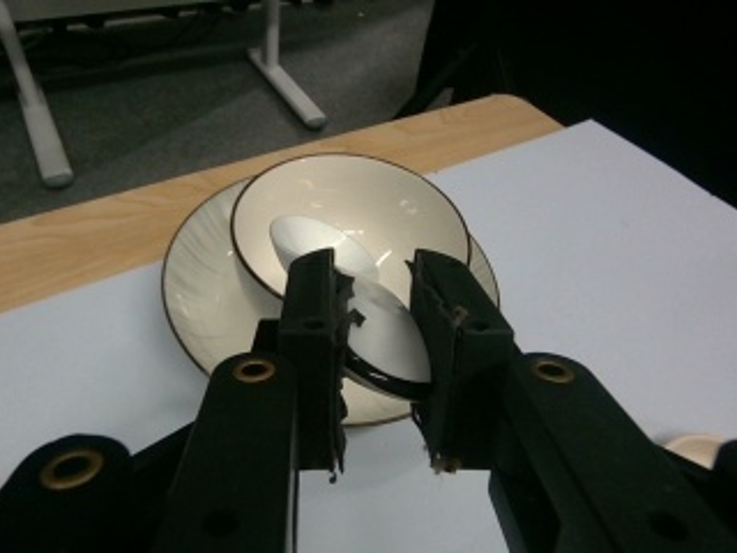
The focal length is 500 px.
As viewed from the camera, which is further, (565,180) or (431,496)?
(565,180)

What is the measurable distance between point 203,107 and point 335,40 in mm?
720

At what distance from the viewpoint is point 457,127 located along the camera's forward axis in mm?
488

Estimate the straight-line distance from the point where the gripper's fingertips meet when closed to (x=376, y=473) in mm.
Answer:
148

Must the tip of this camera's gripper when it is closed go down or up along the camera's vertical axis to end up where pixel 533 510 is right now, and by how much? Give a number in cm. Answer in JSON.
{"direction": "down", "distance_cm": 2.4}

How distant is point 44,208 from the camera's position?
1160 millimetres

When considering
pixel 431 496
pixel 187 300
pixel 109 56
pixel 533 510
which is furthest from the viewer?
pixel 109 56

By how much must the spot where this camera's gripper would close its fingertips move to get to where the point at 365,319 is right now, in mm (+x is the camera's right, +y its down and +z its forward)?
(-1, 1, -14)

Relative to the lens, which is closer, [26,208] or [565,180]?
[565,180]

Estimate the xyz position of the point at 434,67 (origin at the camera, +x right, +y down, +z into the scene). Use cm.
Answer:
(19.1, -61.5, 149.3)

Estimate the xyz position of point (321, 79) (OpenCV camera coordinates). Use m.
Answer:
(-0.169, -0.696, 1.757)

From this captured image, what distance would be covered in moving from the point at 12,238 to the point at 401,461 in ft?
0.945

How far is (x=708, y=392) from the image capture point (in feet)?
0.984

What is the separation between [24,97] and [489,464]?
167.5 cm

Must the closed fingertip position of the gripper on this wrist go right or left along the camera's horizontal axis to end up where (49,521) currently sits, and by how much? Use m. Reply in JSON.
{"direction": "left", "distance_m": 0.032}

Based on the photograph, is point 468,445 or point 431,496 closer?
point 468,445

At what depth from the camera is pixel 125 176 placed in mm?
1276

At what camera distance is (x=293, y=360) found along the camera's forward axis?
2.99 inches

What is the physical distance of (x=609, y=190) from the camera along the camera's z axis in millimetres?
420

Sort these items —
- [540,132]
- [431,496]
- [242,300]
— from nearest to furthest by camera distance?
[431,496]
[242,300]
[540,132]

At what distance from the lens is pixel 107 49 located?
1.691 meters

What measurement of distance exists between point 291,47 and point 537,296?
6.064 ft

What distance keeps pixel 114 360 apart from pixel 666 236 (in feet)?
1.279

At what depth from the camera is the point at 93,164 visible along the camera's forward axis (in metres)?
1.287

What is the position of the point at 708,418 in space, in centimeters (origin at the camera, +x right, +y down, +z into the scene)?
(18.5, 7.8, 28.8)

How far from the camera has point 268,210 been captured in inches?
10.24

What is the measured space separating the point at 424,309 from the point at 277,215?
18.4 centimetres
